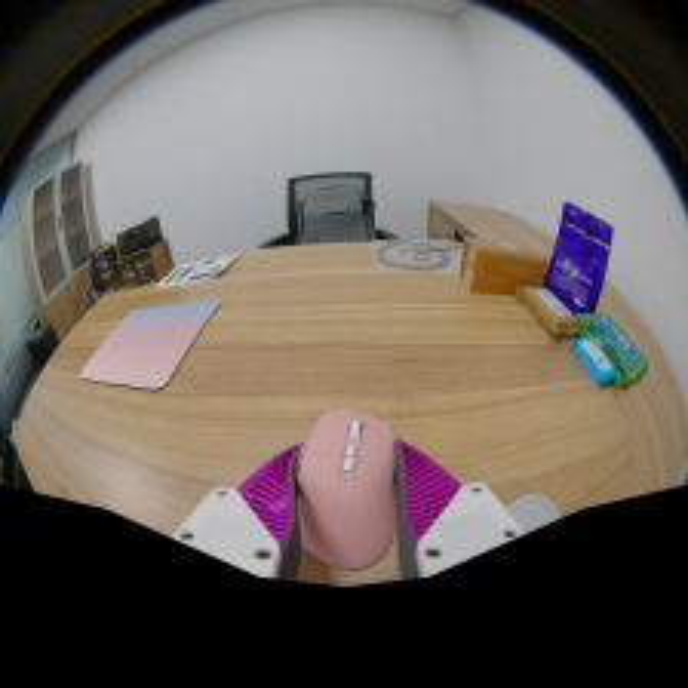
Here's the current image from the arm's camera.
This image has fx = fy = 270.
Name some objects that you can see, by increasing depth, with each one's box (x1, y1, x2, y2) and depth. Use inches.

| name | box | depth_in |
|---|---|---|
| round white lid | [507, 495, 562, 531] | 5.4 |
| yellow snack package | [516, 286, 580, 338] | 12.4 |
| pink and blue mousepad | [80, 301, 221, 390] | 13.2 |
| orange box | [461, 237, 550, 295] | 14.5 |
| black office chair | [258, 172, 396, 249] | 42.9 |

